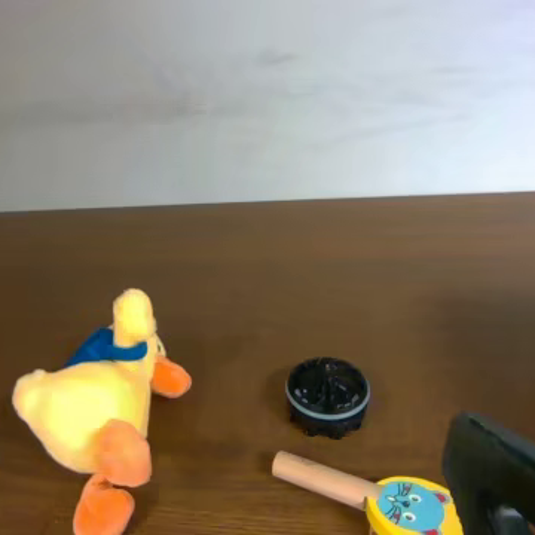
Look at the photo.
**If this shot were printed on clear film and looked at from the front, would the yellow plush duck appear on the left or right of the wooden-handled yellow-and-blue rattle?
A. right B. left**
B.

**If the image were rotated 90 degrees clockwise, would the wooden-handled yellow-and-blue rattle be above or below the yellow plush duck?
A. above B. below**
B.

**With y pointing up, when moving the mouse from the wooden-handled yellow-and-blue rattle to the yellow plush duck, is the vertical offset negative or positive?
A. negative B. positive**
B.

